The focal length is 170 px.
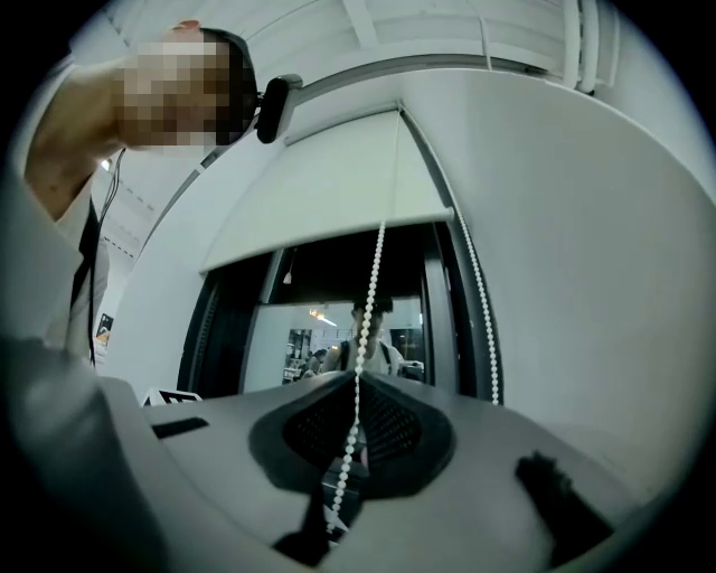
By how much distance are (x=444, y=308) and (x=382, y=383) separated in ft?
0.69

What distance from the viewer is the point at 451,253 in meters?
0.26

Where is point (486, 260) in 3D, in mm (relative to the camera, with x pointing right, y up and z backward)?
(178, 38, -204)

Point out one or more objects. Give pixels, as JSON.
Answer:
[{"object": "dark window", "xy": [335, 318]}, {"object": "white roller blind", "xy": [326, 197]}]

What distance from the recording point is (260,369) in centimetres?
54.0

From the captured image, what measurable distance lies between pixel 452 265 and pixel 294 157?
84.7 cm

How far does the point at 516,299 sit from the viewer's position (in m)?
0.14

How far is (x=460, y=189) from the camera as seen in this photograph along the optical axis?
258 mm

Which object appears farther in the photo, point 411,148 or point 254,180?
point 254,180

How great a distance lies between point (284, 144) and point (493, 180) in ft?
4.13

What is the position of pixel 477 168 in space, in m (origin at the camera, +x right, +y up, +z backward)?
(0.159, 0.161, -0.173)

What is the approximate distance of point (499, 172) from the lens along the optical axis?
126 mm

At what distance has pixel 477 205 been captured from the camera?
0.667 feet

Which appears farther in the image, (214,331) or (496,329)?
(214,331)

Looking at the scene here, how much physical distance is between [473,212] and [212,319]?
0.75m

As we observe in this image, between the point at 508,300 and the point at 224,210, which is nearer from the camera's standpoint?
the point at 508,300

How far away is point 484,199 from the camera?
0.18m

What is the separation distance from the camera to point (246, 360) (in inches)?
21.99
